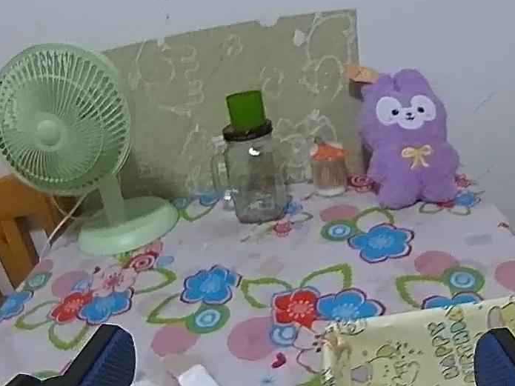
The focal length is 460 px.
Operator: If you push the purple plush toy toward the centre of the photo, on which side of it are you, right or left?
Robot: Right
Operator: If the camera pans steadily, which direction, right or left, keeps the yellow patterned box near column 416, row 355 in view the longest?
Robot: Right
Operator: Which direction of camera yaw, right or left, would take the yellow patterned box near column 416, row 355 farther from the middle of the image?
Robot: Left
